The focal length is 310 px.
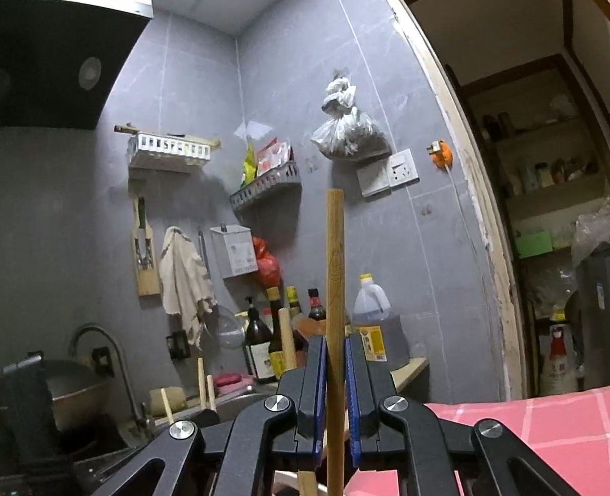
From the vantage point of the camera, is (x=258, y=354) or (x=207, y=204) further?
(x=207, y=204)

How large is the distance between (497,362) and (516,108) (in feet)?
5.862

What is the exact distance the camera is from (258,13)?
3.928 feet

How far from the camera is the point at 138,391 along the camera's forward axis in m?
0.668

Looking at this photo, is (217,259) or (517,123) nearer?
(217,259)

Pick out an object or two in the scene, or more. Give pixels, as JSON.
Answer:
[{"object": "chopstick", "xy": [335, 280]}]

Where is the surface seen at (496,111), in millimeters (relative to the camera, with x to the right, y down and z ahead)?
(1258, -941, 1632)

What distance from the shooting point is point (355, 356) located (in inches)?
4.04

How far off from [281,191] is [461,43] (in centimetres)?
152.5

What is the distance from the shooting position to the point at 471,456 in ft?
0.181

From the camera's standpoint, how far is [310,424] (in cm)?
7.2

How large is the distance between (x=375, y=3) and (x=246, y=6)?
27.68 inches

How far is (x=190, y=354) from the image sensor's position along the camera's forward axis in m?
0.777

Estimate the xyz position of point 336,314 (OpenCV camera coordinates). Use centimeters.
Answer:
(1.2, 2.7, 12.2)

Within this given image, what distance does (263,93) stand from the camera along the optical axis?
3.777ft

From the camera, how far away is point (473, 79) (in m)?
1.654

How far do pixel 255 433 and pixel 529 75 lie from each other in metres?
2.364

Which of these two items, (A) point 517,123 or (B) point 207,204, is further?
(A) point 517,123
